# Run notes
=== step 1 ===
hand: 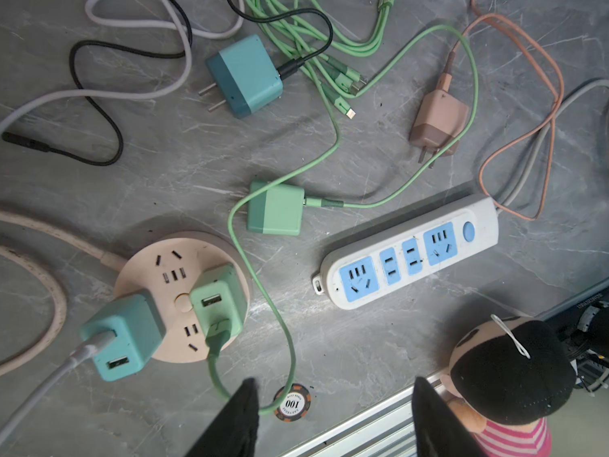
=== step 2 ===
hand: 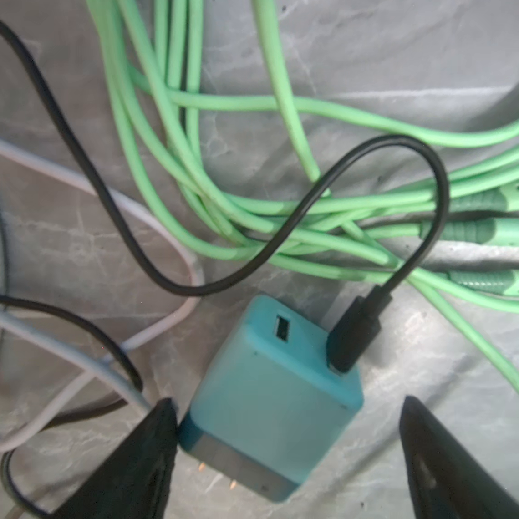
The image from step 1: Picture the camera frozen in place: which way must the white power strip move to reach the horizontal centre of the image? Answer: left
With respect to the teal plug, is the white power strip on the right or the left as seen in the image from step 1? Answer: right
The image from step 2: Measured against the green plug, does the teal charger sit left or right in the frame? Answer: left
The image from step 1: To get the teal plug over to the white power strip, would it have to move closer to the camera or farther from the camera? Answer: farther
